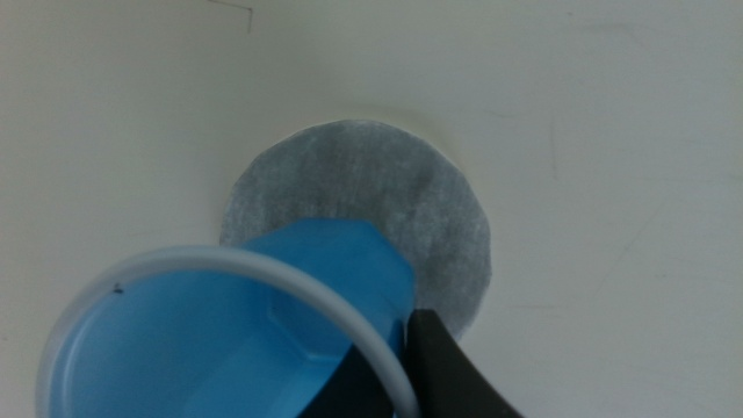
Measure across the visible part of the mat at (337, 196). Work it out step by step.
Actual size ≈ 8.6 cm
Edges: (251, 162), (490, 258)
Size in the image = √((490 - 251)² + (258 - 162)²) = 258 px
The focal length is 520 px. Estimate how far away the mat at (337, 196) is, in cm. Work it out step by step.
Depth = focal length · actual size / size in the image = 520 · 8.6 / 258 = 17.3 cm
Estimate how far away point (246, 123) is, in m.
0.178
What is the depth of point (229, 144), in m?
0.180
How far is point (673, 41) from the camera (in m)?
0.163
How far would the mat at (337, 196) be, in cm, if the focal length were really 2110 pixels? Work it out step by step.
Depth = focal length · actual size / size in the image = 2110 · 8.6 / 258 = 70.3 cm
